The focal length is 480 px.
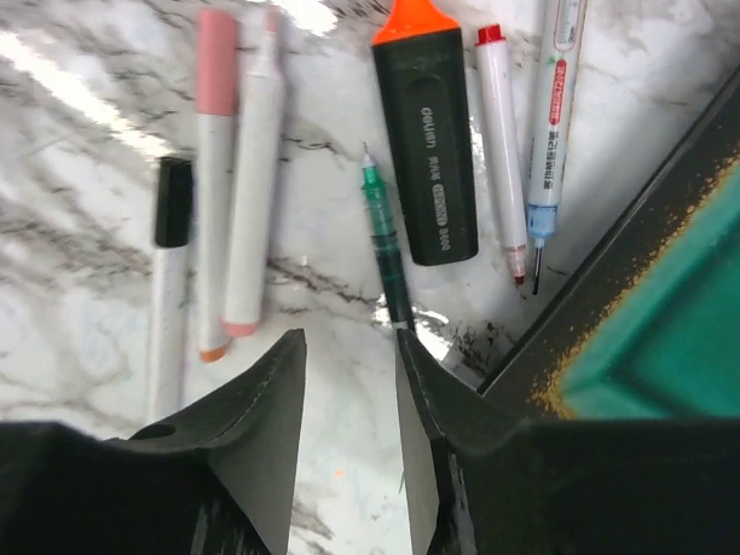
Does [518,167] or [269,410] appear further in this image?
[518,167]

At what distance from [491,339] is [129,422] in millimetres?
160

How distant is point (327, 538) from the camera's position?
230 mm

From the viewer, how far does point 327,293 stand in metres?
0.183

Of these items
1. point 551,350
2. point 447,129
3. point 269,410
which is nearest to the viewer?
point 269,410

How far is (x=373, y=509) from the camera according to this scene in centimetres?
22.2

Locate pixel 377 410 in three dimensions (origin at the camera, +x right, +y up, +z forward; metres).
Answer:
(0.003, -0.057, 0.202)

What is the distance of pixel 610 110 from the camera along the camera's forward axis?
0.514 feet

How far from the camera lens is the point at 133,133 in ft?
0.537

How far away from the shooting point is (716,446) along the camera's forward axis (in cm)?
3.3

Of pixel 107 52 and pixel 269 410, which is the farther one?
pixel 107 52

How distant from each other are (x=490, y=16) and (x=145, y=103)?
4.60 inches

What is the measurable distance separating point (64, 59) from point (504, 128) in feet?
0.481

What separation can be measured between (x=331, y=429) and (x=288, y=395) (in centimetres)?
9.5

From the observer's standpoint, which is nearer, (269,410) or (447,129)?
(269,410)

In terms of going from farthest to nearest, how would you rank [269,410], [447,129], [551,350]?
[551,350], [447,129], [269,410]

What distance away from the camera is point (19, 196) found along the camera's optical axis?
173mm

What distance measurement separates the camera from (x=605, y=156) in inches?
6.36

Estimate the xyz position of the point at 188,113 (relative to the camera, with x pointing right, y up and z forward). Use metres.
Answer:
(-0.062, 0.056, 0.161)

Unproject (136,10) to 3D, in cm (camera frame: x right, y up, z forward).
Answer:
(-7.5, 8.5, 15.0)

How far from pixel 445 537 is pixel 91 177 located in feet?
0.551

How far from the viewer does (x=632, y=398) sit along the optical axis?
18.3 cm

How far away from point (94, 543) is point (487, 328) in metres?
0.160
